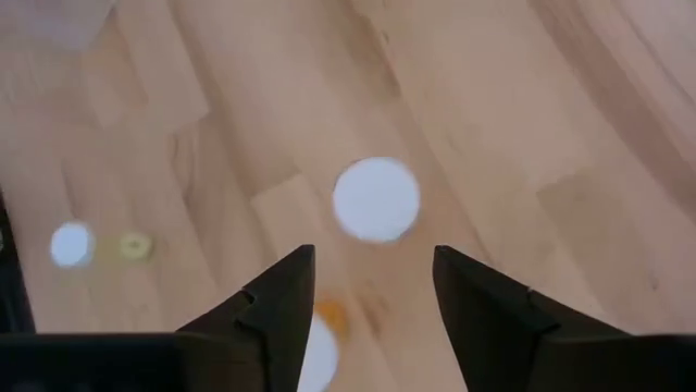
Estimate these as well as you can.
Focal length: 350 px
**Between pixel (206, 127) and pixel (79, 76), how far is it?
Options: 6.1cm | 13.2cm | 28.8cm**
13.2cm

**Depth of pixel (661, 121) from the viewer?
Options: 47.6cm | 22.1cm | 102.8cm**
22.1cm

**Determine whether pixel (79, 76) is positioned at a distance of less than 20cm from the camera.
Options: Yes | No**
No

**Please identify which of pixel (206, 127) and pixel (631, 276) is nearest the camera.
Options: pixel (631, 276) | pixel (206, 127)**
pixel (631, 276)

**How far is pixel (591, 330) from pixel (373, 167)?
Options: 52.2cm | 12.7cm | 25.7cm | 6.3cm**
12.7cm

